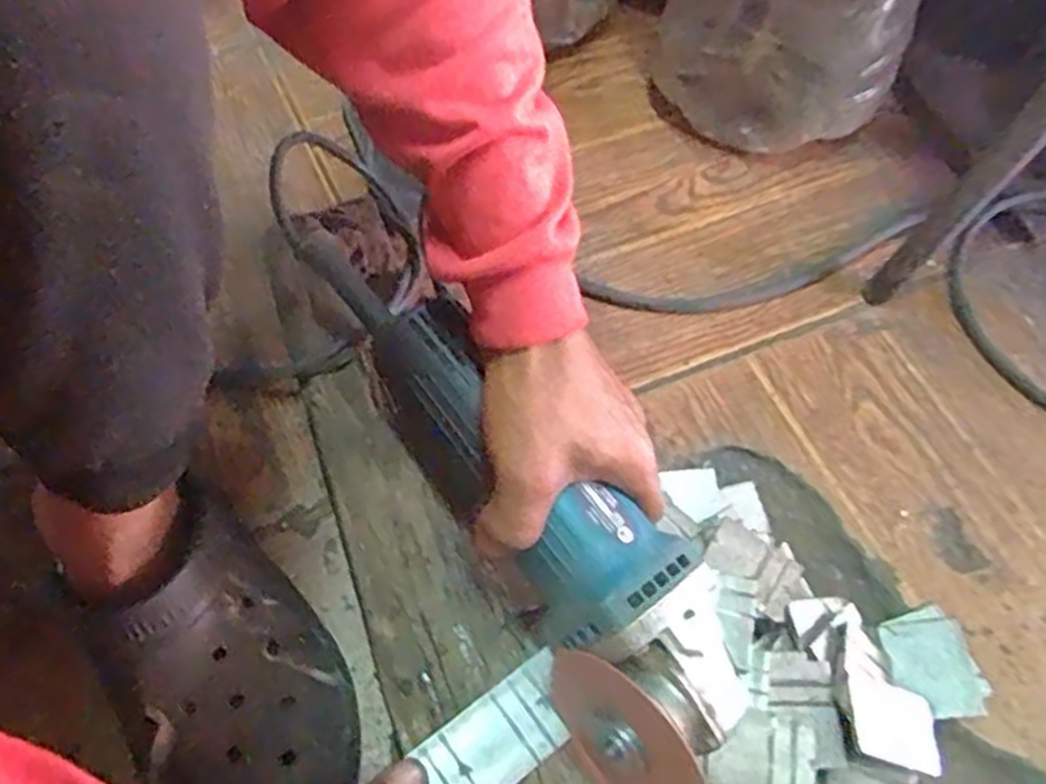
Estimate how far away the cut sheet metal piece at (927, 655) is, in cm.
45.4
